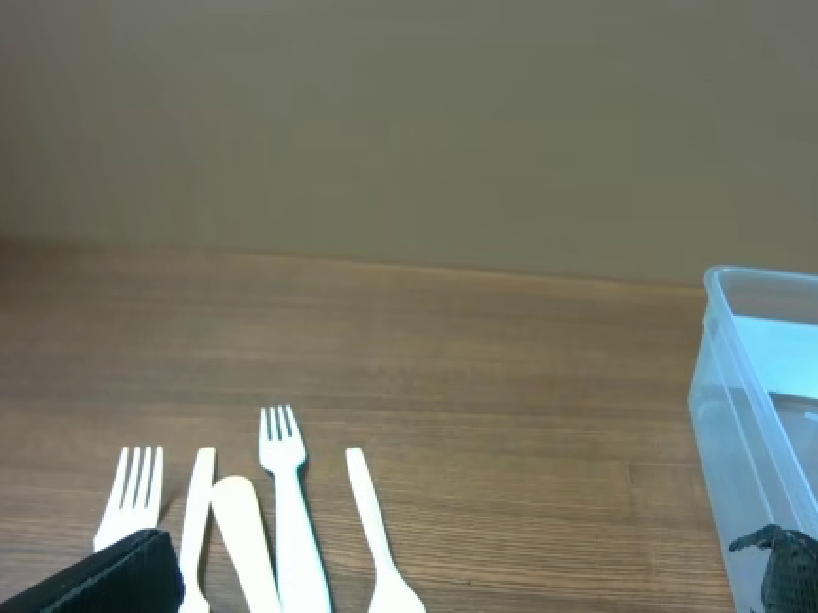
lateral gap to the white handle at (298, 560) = left: 84 millimeters
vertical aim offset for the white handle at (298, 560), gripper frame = down: 150 millimeters
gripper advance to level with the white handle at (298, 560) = 146 millimeters
